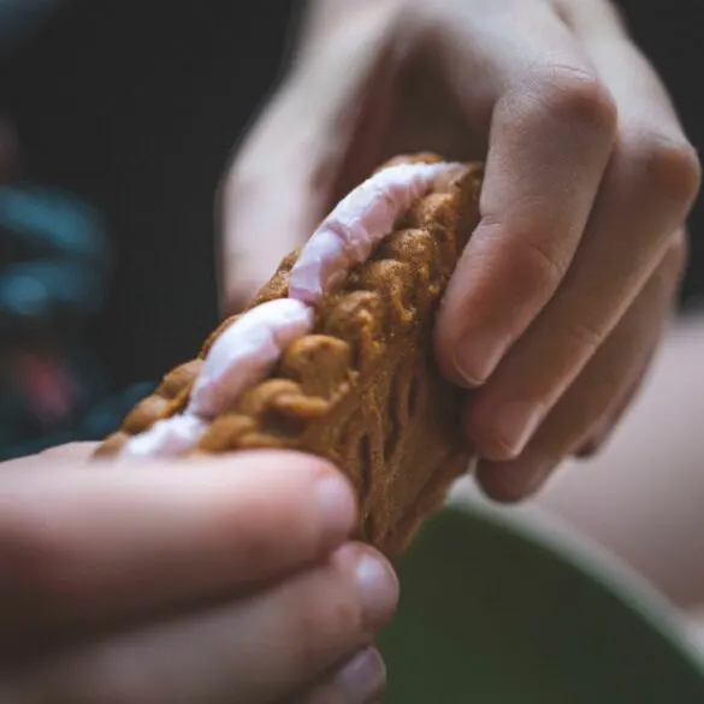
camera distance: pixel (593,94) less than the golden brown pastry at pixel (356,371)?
no
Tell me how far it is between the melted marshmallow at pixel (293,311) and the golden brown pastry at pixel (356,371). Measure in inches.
around 0.5 inches
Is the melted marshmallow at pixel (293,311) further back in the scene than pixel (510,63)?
no
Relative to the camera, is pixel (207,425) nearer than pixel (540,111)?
yes
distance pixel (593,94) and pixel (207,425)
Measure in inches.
around 4.7 inches
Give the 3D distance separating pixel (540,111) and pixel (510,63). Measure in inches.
around 0.8 inches
